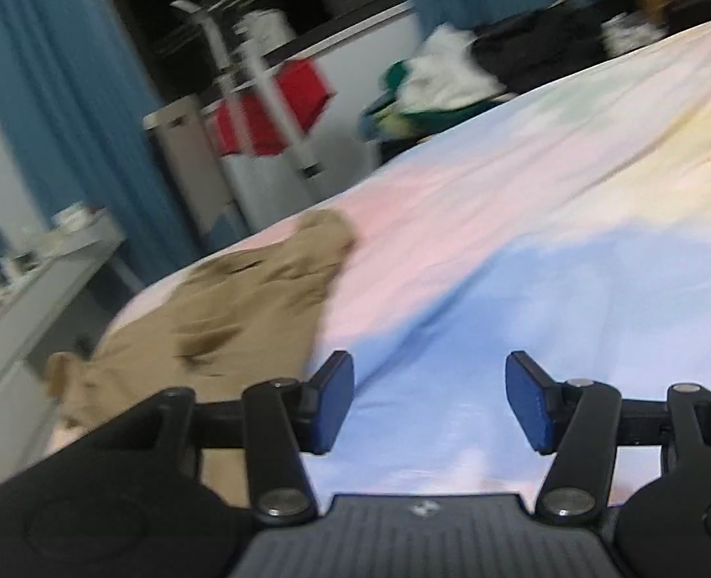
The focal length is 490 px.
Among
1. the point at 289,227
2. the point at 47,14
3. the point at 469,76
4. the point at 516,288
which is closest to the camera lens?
the point at 516,288

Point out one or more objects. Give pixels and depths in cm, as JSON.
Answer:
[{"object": "desk", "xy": [18, 317], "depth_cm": 125.5}, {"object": "tan garment", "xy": [250, 299], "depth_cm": 55.7}, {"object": "bedspread", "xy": [649, 233], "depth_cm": 35.4}]

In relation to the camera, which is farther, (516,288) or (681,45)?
(681,45)

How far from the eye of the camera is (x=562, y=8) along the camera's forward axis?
1140 millimetres

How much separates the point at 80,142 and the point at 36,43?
49.6 cm

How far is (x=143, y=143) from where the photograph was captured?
1.765m

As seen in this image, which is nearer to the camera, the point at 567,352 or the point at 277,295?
the point at 567,352

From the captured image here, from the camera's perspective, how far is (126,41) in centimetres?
164.9

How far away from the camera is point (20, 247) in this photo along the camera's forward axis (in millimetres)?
1659

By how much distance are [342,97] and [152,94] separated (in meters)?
0.786

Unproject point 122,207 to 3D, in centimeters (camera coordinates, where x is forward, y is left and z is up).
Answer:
(189.2, 100.9, 32.3)

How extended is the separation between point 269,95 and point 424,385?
107.2 centimetres

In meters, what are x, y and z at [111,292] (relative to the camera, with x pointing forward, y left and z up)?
(1.993, 1.105, -0.037)

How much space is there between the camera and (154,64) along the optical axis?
1.859 m

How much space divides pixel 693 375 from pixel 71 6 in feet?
7.164

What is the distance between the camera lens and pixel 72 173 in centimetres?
182.5

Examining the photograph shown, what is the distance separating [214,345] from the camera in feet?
1.771

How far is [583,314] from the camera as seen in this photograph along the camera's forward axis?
0.325 metres
